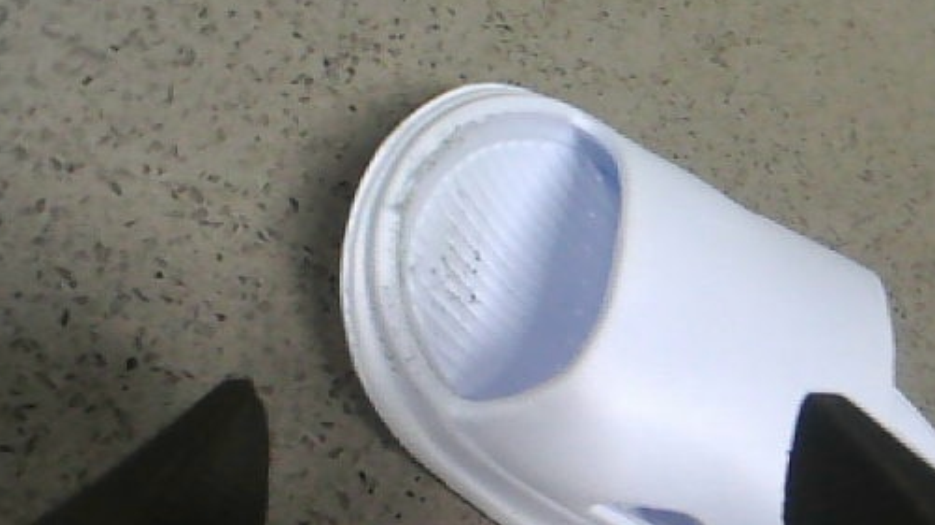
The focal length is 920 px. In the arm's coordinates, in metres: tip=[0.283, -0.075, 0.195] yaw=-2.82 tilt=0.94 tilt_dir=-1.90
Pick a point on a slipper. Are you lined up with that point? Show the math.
Slipper: at (594, 340)
Spot straight below the gripper: (250, 467)
Offset right in the picture ≈ 0.047 m
Offset up in the picture ≈ 0.025 m
Picture right, in the arm's axes = (cos(yaw), sin(yaw)) = (cos(-2.82), sin(-2.82)) = (-0.949, -0.316)
Picture up, in the arm's axes = (-sin(yaw), cos(yaw)) = (0.316, -0.949)
Move = offset right · picture right + offset up · picture up = 0.047 · (-0.949, -0.316) + 0.025 · (0.316, -0.949) = (-0.037, -0.039) m
Goal = tip + move = (0.283, -0.075) + (-0.037, -0.039) = (0.246, -0.114) m
Distance to move = √((-0.037)² + (-0.039)²) = 0.054 m
Lined up (within 0.02 m)? 0.054 ≥ 0.02, so no
